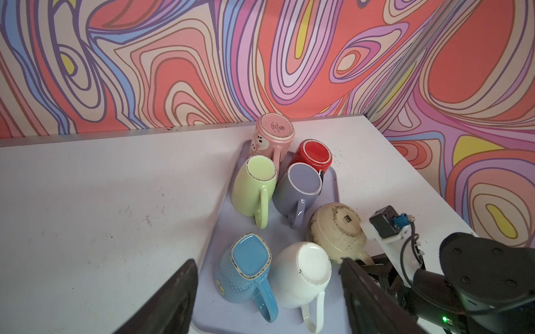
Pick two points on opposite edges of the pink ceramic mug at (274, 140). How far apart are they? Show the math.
Real size ≈ 7.8 cm
Edge pixels: (254, 131), (288, 147)
Size in the image = √((288 - 254)² + (147 - 131)²) = 38 px
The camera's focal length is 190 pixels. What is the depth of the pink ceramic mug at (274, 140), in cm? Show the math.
Distance from the camera = focal length · real size / size in the image = 190 · 7.8 / 38 = 39.0 cm
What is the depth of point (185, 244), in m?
0.33
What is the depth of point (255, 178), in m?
0.32
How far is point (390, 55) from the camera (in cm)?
65.1
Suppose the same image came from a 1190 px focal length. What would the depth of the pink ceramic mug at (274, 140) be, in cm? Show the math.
Distance from the camera = focal length · real size / size in the image = 1190 · 7.8 / 38 = 244.3 cm
